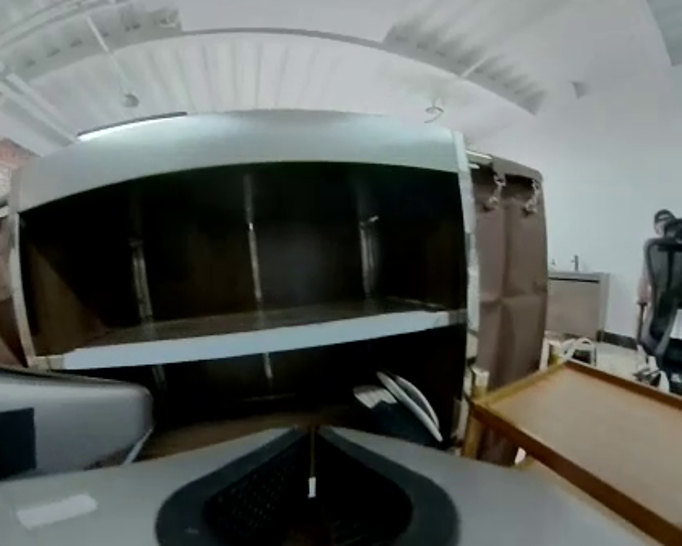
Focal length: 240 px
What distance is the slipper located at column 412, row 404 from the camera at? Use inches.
18.6 inches.
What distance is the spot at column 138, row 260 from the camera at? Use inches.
23.5 inches.
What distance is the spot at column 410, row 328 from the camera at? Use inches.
15.1 inches.
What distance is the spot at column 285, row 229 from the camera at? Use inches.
28.6 inches.
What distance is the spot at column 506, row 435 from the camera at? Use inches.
9.4 inches.
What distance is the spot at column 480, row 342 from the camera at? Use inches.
18.5 inches.
